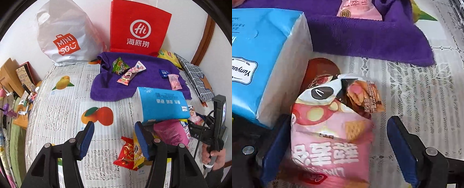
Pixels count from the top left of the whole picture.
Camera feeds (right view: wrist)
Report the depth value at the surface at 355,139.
3.6 inches
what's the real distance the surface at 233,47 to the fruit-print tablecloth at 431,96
6.7 inches
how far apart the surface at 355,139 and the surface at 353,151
0.3 inches
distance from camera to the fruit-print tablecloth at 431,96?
5.8 inches
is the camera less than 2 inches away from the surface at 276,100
no
